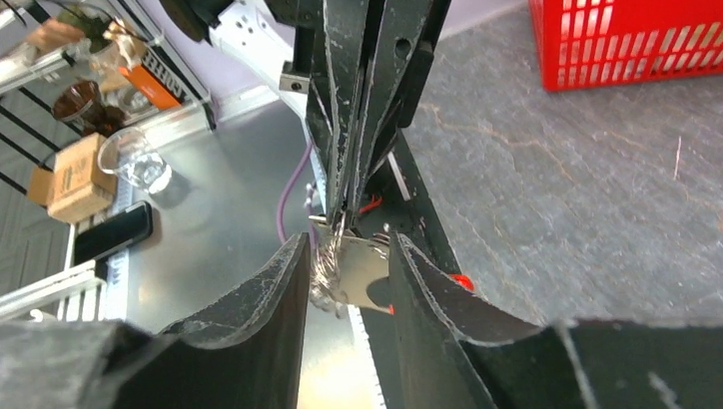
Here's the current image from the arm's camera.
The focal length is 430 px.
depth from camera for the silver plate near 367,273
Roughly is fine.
around 21cm
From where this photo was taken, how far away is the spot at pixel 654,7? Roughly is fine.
around 49cm
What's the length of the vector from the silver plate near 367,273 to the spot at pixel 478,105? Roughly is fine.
around 54cm
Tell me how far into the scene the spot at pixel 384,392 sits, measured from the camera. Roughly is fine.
around 50cm
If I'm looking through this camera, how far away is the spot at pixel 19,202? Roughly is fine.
around 208cm
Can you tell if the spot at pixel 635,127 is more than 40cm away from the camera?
yes
